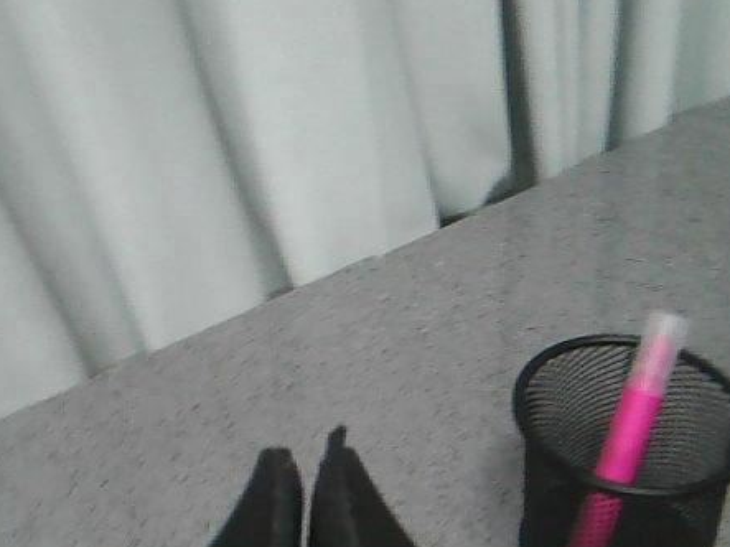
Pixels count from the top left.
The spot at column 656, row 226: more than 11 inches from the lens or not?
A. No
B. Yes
B
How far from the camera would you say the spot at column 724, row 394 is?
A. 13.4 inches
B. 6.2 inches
A
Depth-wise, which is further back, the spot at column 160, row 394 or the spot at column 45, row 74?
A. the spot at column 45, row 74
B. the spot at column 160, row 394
B
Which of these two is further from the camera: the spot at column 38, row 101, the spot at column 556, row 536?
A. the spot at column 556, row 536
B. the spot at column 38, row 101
B
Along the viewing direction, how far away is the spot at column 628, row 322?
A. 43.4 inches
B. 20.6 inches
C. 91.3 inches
B
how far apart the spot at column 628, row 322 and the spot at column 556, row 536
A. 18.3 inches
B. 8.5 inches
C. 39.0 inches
B
